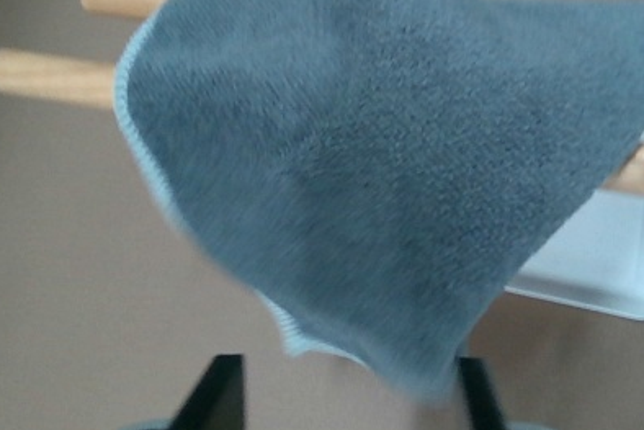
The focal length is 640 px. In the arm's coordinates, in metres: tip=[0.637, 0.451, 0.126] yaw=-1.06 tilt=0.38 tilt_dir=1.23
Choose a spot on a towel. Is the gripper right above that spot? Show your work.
Towel: pixel (384, 141)
Where the gripper would land: (368, 377)
Error right in the image ≈ 0.013 m
Error up in the image ≈ 0.062 m
Image right, in the arm's axes = (cos(yaw), sin(yaw)) = (cos(-1.06), sin(-1.06)) = (0.489, -0.872)
Image up, in the arm's axes = (-sin(yaw), cos(yaw)) = (0.872, 0.489)
Move = error right * image right + error up * image up = 0.013 * (0.489, -0.872) + 0.062 * (0.872, 0.489) = (0.060, 0.019) m
New position = tip + move = (0.637, 0.451) + (0.060, 0.019) = (0.697, 0.470) m
Distance to move = sqrt(0.060^2 + 0.019^2) = 0.063 m
Lined up (within 0.02 m)? 0.063 >= 0.02, so no
